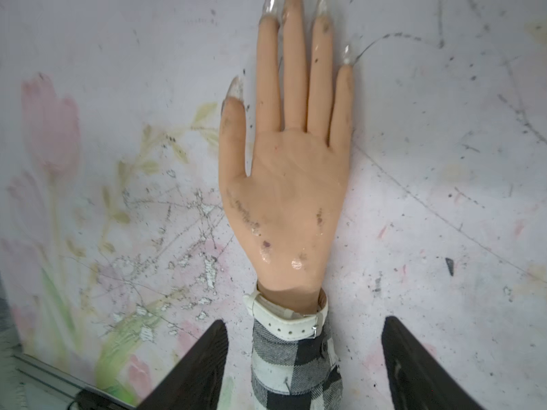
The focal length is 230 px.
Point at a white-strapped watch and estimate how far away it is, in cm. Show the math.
Location: (292, 326)
Endpoints: (252, 316), (326, 314)
Apparent span = √((326 - 252)² + (316 - 314)²) = 74 px
Actual span ≈ 5.2 cm
Depth = focal length × actual span / apparent span = 230 × 5.2 / 74 = 16.2 cm
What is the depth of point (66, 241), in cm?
31.3
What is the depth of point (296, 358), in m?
0.158
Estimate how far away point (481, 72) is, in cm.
13.5
